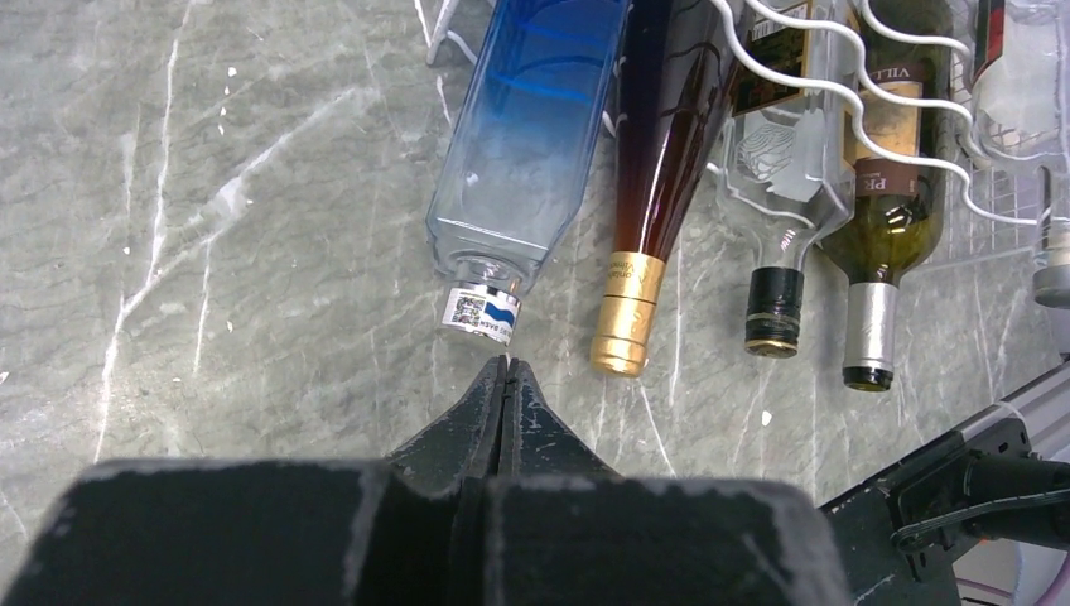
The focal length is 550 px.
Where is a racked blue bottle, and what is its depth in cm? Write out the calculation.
Position in the image: (506, 201)
Edges: (453, 138), (586, 182)
Apparent span = √((586 - 453)² + (182 - 138)²) = 140 px
True span ≈ 6.0 cm
Depth = focal length · true span / apparent span = 550 · 6.0 / 140 = 23.6 cm
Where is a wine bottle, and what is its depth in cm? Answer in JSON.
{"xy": [678, 62], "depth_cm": 29.2}
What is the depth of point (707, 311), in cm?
35.7
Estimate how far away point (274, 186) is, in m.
0.254
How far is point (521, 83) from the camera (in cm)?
23.8
